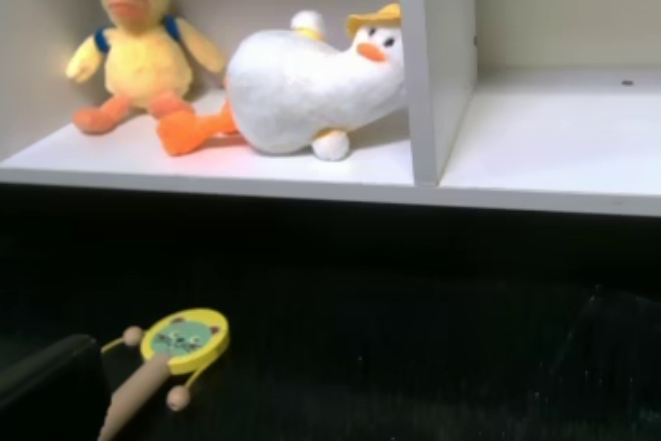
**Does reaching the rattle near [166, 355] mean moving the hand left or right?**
left

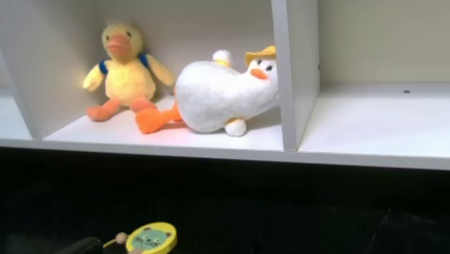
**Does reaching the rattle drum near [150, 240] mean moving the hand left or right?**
left

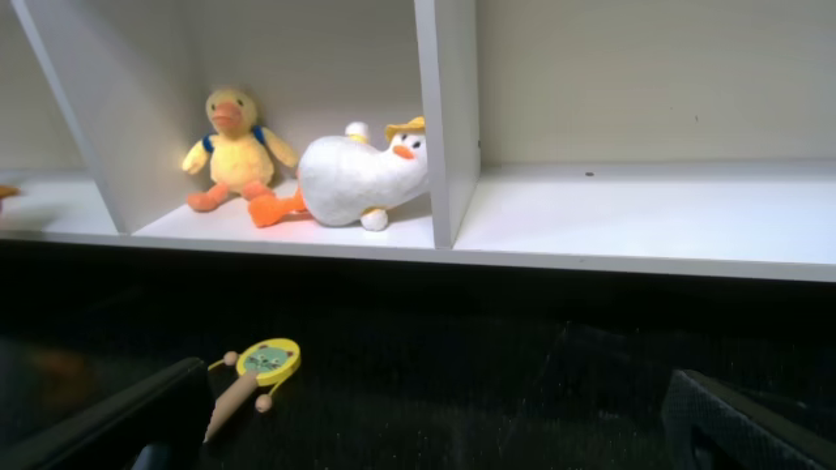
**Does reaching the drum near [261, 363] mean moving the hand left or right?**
left

